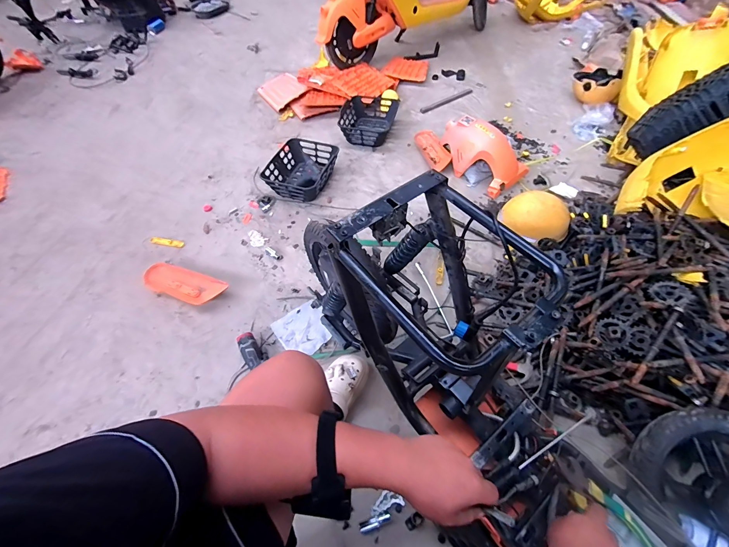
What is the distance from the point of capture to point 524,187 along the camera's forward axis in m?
1.503

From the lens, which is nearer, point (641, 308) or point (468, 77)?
point (641, 308)

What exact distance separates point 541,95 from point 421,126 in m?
0.969

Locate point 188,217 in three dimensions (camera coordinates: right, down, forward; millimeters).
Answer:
(-813, -257, 1409)

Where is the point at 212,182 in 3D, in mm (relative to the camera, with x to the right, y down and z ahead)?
(-776, -462, 1557)

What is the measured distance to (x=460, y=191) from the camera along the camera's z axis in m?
1.558

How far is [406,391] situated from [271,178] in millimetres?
1207

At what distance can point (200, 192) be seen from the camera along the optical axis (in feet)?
4.955

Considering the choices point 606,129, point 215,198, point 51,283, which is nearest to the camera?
point 51,283

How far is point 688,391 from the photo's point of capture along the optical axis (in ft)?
2.728

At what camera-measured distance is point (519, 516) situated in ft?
1.811

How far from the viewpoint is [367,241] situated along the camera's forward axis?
4.285 feet

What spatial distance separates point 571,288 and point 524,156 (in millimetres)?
923

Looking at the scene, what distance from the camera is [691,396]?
823 mm

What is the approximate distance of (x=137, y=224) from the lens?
139.2 cm

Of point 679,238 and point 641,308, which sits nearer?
point 641,308

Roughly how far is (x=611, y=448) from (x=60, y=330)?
1.801 meters

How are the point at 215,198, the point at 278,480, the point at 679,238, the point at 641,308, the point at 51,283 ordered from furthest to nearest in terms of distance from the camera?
the point at 215,198, the point at 51,283, the point at 679,238, the point at 641,308, the point at 278,480

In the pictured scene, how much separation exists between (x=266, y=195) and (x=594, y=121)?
1.905 m

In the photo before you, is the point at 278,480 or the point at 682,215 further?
the point at 682,215

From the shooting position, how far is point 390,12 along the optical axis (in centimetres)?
209.8

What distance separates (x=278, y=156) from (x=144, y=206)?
683mm

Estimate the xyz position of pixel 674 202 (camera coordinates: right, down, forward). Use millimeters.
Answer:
(1201, -274, 1189)
